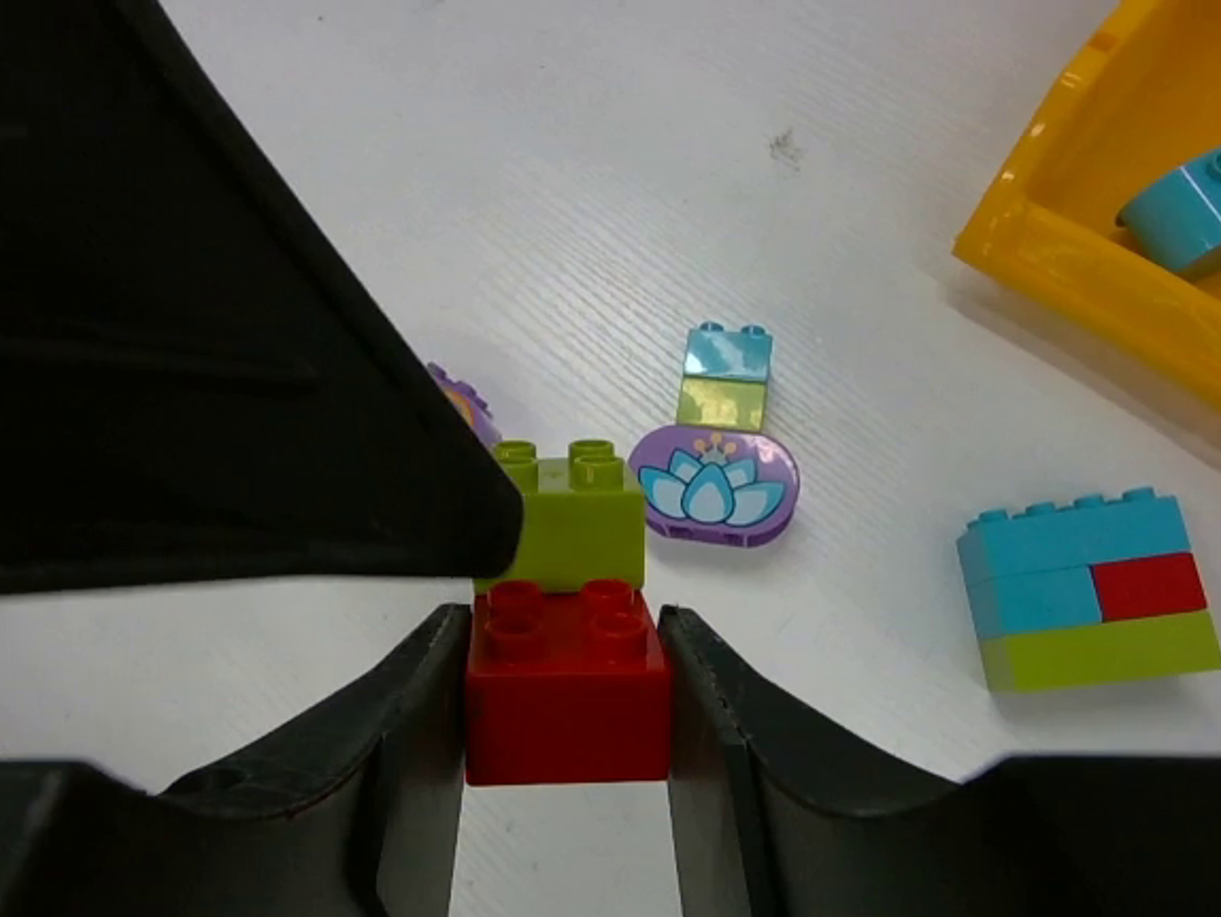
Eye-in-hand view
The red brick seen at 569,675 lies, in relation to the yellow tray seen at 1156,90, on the left side of it in the image.
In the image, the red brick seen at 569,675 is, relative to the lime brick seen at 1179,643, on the left.
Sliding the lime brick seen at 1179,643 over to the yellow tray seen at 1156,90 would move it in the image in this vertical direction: up.
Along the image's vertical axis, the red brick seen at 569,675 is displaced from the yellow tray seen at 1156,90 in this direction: down.
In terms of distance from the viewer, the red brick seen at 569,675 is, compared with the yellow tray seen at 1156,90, closer.
